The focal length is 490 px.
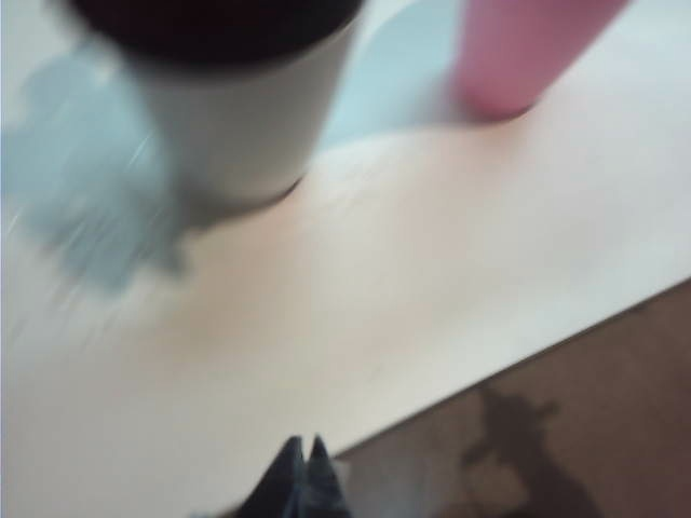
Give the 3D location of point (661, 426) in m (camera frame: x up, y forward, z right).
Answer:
(-0.378, 1.114, 0.694)

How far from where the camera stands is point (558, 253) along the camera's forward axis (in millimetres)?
335

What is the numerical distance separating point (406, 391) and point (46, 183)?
0.838ft

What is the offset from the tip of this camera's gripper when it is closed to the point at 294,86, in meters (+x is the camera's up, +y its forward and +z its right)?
(0.114, 0.120, -0.017)

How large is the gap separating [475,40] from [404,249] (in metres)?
0.154

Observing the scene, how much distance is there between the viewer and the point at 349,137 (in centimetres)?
35.8

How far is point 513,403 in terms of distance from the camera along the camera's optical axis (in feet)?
3.597

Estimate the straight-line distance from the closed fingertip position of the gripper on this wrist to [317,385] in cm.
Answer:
18.2

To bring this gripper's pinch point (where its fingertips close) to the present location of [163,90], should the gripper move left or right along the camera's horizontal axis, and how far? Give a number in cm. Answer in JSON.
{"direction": "left", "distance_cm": 6.6}

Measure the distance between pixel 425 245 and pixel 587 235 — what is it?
0.388ft

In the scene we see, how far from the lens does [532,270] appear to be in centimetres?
32.6

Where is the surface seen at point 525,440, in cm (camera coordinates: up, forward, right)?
(-38.9, 106.1, 36.7)

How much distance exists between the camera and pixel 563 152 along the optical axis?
379 millimetres

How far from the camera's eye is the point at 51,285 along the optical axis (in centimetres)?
28.0

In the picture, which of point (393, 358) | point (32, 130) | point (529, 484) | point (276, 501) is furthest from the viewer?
point (529, 484)

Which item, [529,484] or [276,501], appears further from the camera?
[529,484]

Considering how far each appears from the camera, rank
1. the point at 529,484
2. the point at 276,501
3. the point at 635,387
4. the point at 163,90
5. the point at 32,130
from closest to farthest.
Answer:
the point at 276,501
the point at 163,90
the point at 32,130
the point at 529,484
the point at 635,387

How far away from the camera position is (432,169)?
0.354m

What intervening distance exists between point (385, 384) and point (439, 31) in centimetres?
31.1

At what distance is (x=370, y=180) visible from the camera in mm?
343

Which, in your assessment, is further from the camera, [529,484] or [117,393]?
[529,484]

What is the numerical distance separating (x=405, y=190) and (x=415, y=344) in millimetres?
112

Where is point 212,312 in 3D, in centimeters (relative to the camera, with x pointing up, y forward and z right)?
(-3.0, 28.5, -8.3)

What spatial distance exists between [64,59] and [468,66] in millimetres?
293

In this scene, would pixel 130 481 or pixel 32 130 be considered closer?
pixel 130 481

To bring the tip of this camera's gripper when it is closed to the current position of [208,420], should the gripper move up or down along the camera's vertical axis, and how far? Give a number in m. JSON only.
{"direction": "down", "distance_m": 0.046}

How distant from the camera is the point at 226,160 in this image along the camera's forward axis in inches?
9.72
